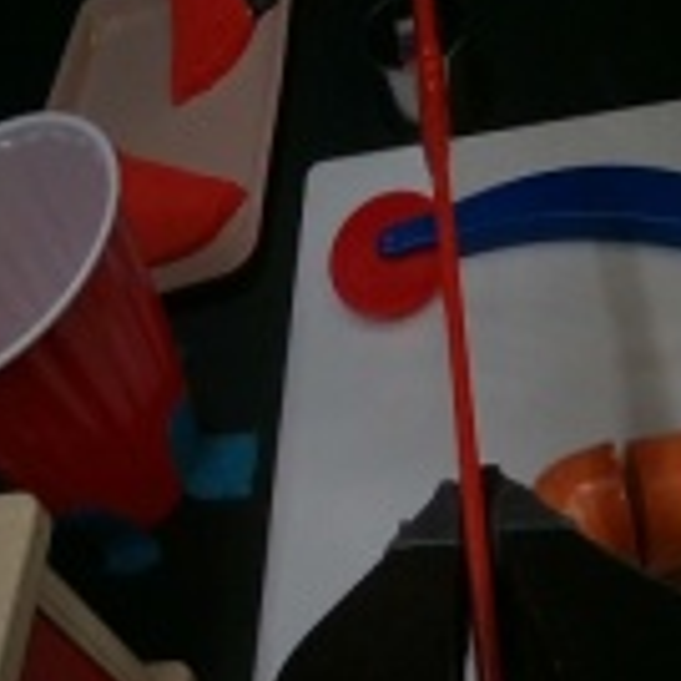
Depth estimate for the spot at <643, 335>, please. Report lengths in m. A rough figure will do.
It's about 0.34 m away.

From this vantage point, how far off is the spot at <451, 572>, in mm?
Approximately 104 mm.

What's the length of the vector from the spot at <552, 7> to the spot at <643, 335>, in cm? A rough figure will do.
That's roughly 20 cm.

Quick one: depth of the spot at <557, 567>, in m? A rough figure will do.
The spot at <557, 567> sits about 0.10 m away.

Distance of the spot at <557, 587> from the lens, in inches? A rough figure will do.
4 in.

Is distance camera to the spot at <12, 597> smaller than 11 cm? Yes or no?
no

